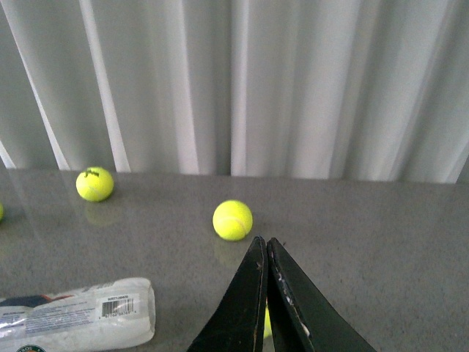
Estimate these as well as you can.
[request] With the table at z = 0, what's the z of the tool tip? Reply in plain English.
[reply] The tool tip's height over the table is 28.1 cm.
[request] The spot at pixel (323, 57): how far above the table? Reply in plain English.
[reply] The spot at pixel (323, 57) is 27.3 cm above the table.
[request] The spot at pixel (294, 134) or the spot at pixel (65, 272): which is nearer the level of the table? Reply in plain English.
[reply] The one that's lower is the spot at pixel (65, 272).
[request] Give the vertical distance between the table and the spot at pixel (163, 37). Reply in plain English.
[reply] Measured up from the table, the spot at pixel (163, 37) is at 30.4 cm.
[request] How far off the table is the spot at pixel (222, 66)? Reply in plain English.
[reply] Measured up from the table, the spot at pixel (222, 66) is at 24.7 cm.
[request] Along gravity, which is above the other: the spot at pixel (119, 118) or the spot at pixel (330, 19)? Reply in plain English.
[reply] Of the spot at pixel (119, 118) and the spot at pixel (330, 19), the spot at pixel (330, 19) is higher.
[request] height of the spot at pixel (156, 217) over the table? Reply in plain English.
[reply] The spot at pixel (156, 217) is 0.0 cm above the table.
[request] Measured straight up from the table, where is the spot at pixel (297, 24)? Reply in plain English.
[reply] The spot at pixel (297, 24) is 32.9 cm above the table.
